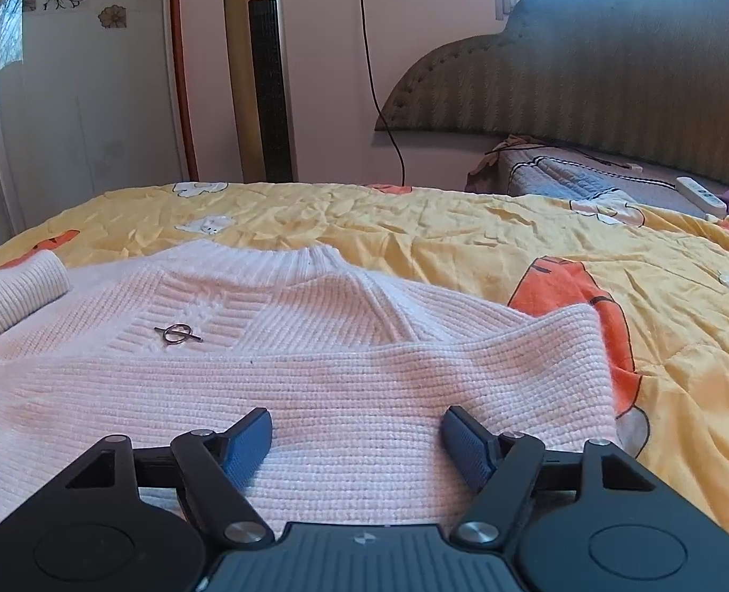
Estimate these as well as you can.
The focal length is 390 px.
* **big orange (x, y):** Not in this picture.
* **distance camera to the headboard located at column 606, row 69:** 35.1 inches.
